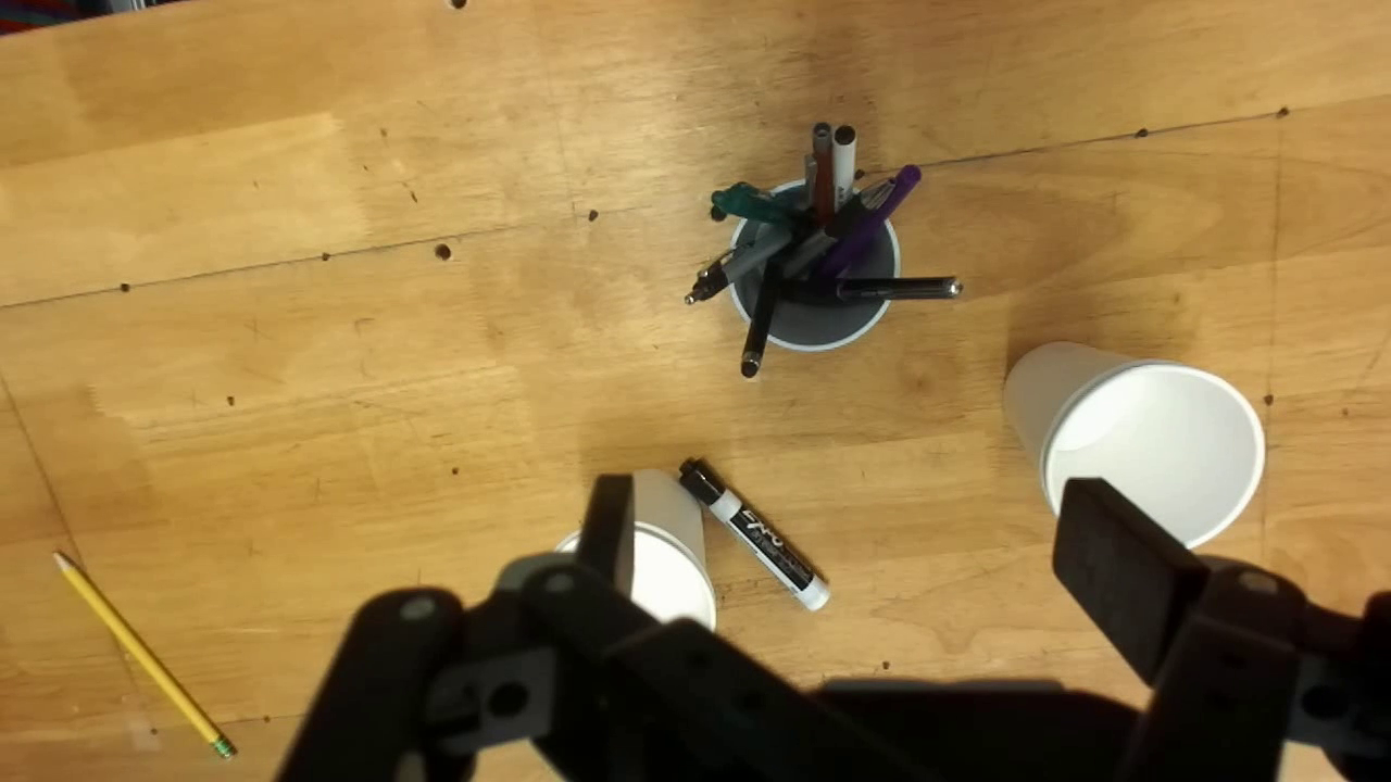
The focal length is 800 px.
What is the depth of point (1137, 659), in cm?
13.2
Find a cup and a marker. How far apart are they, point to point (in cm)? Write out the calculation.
Cup: at (1137, 421), depth ~ 42.0 cm
Marker: at (702, 484), depth ~ 47.0 cm
Difference across the image ~ 23.2 cm
Depth difference = 47.0 - 42.0 = 5.0 cm
Straight-line distance = sqrt(difference across the image**2 + depth difference**2) = sqrt(23.2**2 + 5.0**2) = 23.7 cm
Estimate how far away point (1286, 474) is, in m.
0.460
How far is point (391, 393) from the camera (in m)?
0.486
